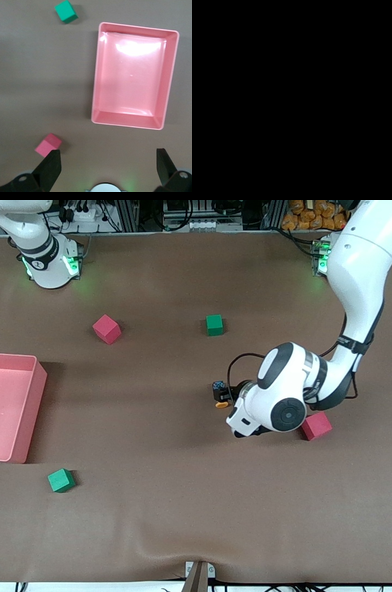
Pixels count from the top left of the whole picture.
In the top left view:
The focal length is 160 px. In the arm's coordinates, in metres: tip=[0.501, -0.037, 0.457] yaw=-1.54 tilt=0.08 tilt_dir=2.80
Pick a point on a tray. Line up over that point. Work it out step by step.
Tray: at (97, 87)
Where the gripper would land: (118, 84)
Gap right in the image ≈ -0.075 m
Gap up in the image ≈ -0.003 m
Image right, in the arm's axes = (cos(yaw), sin(yaw)) = (cos(-1.54), sin(-1.54)) = (0.031, -1.000)
Image up, in the arm's axes = (-sin(yaw), cos(yaw)) = (1.000, 0.031)
Move = gap right * image right + gap up * image up = -0.075 * (0.031, -1.000) + (-0.003) * (1.000, 0.031) = (-0.005, 0.075) m
New position = tip + move = (0.501, -0.037) + (-0.005, 0.075) = (0.496, 0.038) m
Distance to move = sqrt((-0.005)^2 + 0.075^2) = 0.075 m
Lined up already (within 0.02 m)? 0.075 >= 0.02, so no
